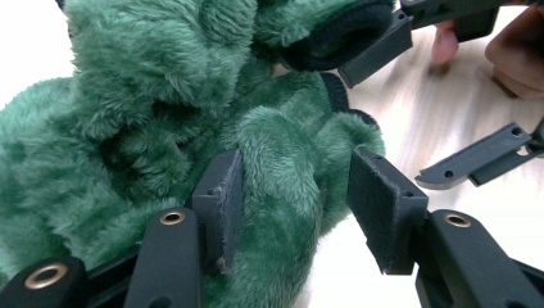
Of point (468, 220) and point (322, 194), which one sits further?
point (322, 194)

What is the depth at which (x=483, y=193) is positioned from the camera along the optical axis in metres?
0.147

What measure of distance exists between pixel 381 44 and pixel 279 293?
0.122 metres

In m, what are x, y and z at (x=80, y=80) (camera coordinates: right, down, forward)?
(-0.048, -0.019, 0.069)

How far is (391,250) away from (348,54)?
0.096m

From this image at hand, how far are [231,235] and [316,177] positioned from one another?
0.117 feet

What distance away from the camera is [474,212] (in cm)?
14.1

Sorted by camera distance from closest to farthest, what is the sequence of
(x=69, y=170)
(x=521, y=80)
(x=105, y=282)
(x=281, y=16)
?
(x=105, y=282) → (x=69, y=170) → (x=281, y=16) → (x=521, y=80)

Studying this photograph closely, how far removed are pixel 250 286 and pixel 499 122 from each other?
0.183m

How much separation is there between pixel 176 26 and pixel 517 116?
0.207m

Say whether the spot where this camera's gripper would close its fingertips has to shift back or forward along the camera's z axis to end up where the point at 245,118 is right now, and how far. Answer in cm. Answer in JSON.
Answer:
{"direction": "back", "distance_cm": 1.9}

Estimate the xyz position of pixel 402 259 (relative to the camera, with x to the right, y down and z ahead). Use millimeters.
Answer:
(33, 27, 71)

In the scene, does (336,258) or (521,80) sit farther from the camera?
(521,80)

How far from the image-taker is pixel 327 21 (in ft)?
0.370

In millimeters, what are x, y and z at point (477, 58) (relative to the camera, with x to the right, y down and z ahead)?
(144, -67, 194)

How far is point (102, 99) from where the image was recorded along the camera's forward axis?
0.257 feet

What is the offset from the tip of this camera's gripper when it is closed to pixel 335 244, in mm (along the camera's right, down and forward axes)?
(19, 33, 11)

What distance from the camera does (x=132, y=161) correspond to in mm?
78

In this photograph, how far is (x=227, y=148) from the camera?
0.093 m

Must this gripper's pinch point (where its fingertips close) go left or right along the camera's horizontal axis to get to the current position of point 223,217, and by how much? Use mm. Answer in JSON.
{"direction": "left", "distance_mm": 22}

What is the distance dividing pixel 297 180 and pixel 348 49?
8.0cm

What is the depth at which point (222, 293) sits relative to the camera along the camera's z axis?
0.073 meters

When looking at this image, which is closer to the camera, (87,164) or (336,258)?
(87,164)

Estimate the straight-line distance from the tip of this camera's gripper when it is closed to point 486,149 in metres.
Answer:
0.084

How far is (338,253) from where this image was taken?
0.123 metres

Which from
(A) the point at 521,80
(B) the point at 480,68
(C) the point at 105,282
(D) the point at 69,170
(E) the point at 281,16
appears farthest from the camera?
(B) the point at 480,68

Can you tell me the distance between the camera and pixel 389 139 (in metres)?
0.153
